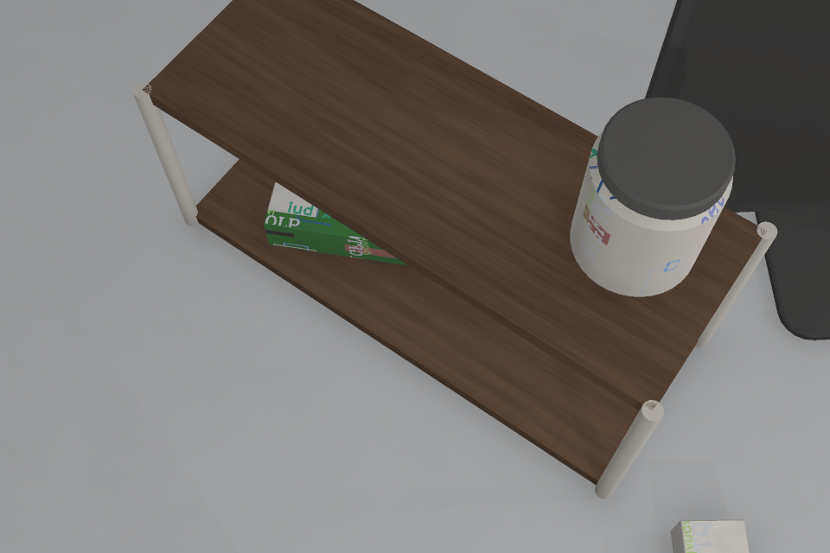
From the look of it, the spot at (213,10) is 103.1 centimeters from the camera.
Measured from the camera, the farther of the jar at (651,195) and the spot at (155,64) is the spot at (155,64).
Between the spot at (556,177) and the spot at (627,98), the one that comes first in depth is the spot at (556,177).
The image puts the spot at (596,169) at a depth of 60.9 centimeters.
Along the camera's viewing axis, the spot at (523,369) is 84.7 centimeters out.
The estimated depth of the spot at (354,195) from the camera is 71.4 centimeters.
As the crow flies, the spot at (354,195) to the jar at (651,195) is 21.9 centimeters.
